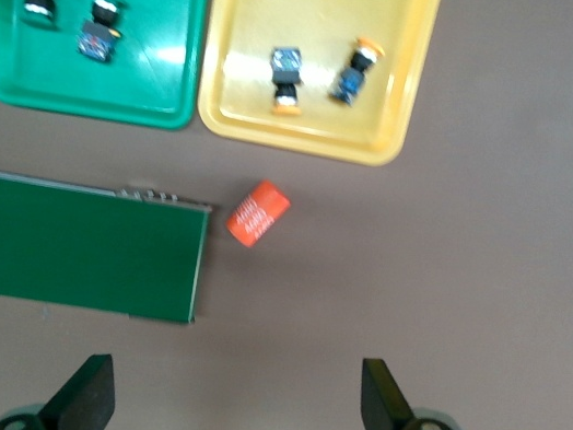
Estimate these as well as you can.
Which one's further back, the spot at pixel <568, 304> or the spot at pixel <340, 117>? Use a full sentence.
Answer: Ranking the spot at pixel <568, 304> and the spot at pixel <340, 117> by depth, the farther comes out as the spot at pixel <568, 304>.
Work out how far the yellow tray at <322, 124> is from the spot at pixel <383, 86>. Roughly is fine. Use a full sentence. Don't guess: give "unknown" if it isn't shown.
Answer: The Euclidean distance from the yellow tray at <322, 124> to the spot at pixel <383, 86> measures 9 cm.
How far away does the spot at pixel <480, 361> sit from the point where this was shot? Roughly is fine. Use a full sentence.
Answer: The camera sees the spot at pixel <480, 361> at a depth of 67 cm.
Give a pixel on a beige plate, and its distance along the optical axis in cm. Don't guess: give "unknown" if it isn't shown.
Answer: unknown
The green tray at <152, 86>: more than 20 cm from the lens or not? Don't guess: give "unknown" if it isn't shown.
Answer: yes
